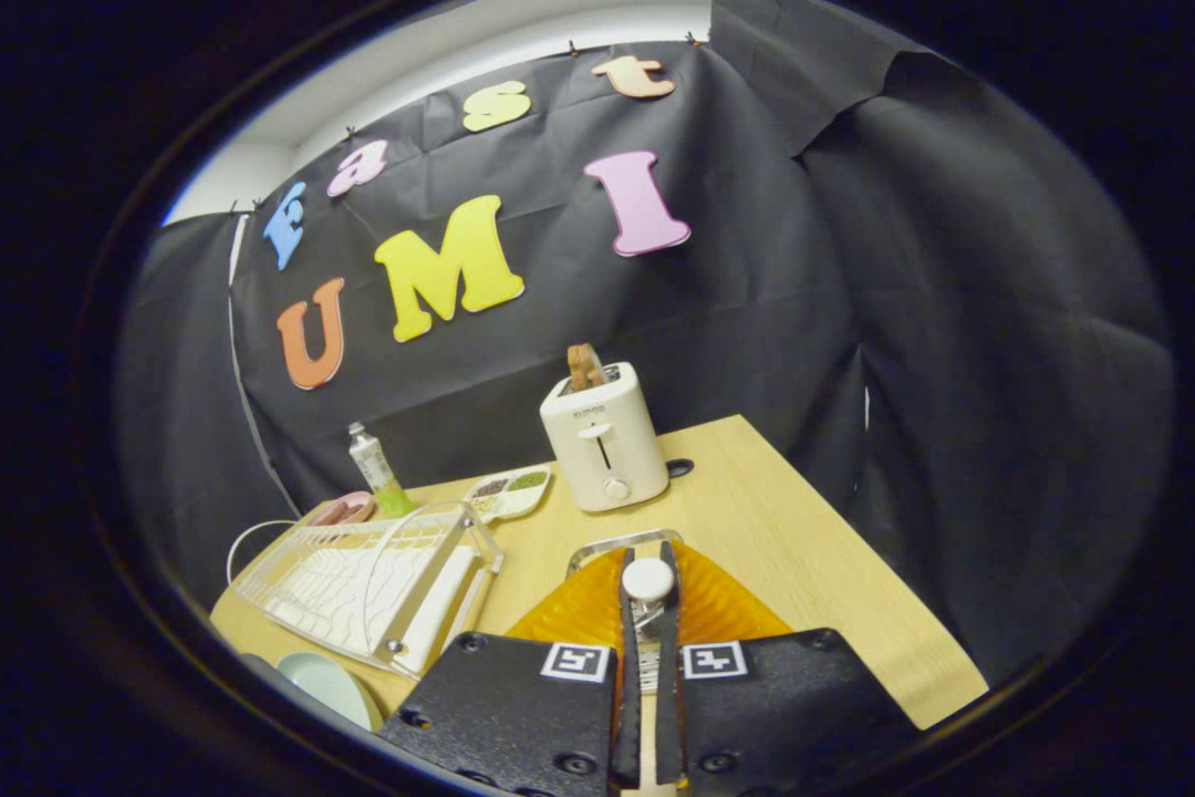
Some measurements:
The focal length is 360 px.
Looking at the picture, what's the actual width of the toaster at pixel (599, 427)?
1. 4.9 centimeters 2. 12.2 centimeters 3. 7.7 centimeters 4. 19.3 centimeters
2.
